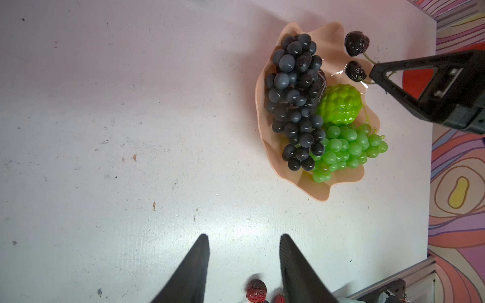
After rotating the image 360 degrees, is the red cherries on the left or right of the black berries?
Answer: Left.
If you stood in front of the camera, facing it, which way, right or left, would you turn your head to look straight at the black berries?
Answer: Left.
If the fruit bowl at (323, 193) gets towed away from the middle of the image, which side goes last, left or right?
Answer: Left.
